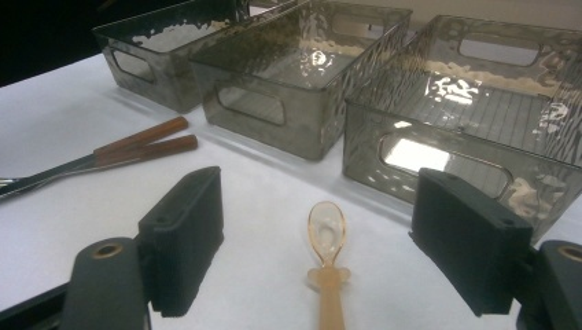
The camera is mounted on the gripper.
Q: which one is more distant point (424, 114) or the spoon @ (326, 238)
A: point (424, 114)
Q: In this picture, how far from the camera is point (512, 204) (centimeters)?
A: 19.1 centimeters
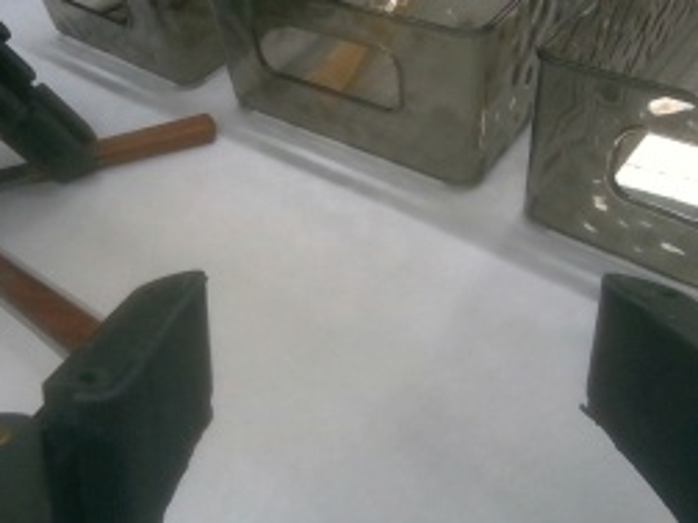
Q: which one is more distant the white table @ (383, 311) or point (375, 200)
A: point (375, 200)
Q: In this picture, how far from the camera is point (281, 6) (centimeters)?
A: 26.2 centimeters
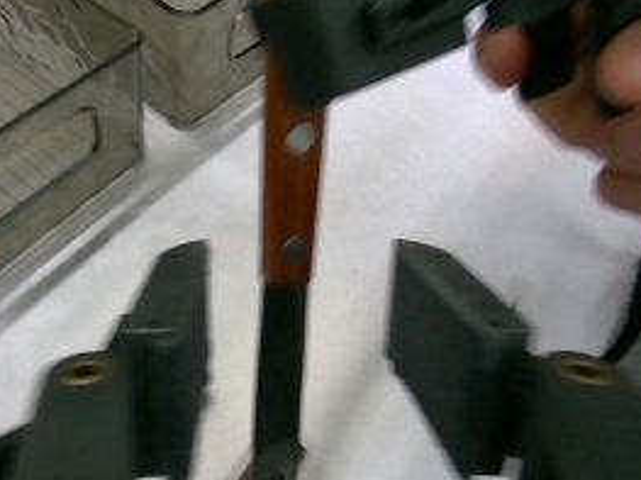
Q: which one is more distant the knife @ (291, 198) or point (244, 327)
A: point (244, 327)
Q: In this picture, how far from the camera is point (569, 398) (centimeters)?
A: 6.9 centimeters
